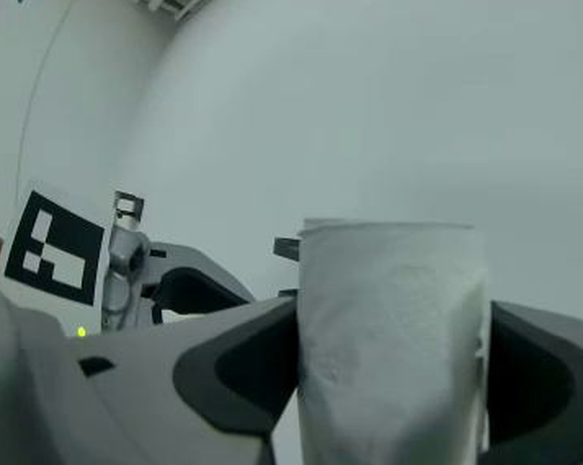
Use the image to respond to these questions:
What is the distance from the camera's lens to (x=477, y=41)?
22.4cm

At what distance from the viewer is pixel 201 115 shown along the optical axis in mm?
818

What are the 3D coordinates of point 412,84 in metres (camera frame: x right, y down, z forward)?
(0.173, -0.228, 0.300)

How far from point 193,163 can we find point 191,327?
0.768 meters

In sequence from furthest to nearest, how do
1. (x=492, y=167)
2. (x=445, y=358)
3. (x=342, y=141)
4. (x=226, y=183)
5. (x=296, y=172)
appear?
(x=226, y=183) → (x=296, y=172) → (x=342, y=141) → (x=492, y=167) → (x=445, y=358)

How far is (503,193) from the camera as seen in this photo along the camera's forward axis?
0.683 ft

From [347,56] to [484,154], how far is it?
13.50 inches

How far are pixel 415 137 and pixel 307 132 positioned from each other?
0.215 metres

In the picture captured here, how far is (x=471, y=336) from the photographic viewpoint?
0.074 metres

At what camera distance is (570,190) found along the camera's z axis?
0.496ft

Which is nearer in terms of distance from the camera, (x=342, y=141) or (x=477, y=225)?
(x=477, y=225)

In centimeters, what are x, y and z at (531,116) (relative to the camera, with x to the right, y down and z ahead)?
(28.3, -13.4, 17.9)

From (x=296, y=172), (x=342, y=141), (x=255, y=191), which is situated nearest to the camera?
(x=342, y=141)

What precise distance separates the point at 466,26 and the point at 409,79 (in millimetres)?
141

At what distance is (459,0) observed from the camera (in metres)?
0.241

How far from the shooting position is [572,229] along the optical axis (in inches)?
5.96

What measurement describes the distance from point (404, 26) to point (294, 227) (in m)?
0.423

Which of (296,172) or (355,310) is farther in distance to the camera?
(296,172)

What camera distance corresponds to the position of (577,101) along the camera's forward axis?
0.133 m

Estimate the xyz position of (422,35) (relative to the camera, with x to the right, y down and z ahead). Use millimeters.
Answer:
(199, -337, 292)

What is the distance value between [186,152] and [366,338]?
88.4 centimetres

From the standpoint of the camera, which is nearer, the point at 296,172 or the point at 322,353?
the point at 322,353

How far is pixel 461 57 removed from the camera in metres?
0.244
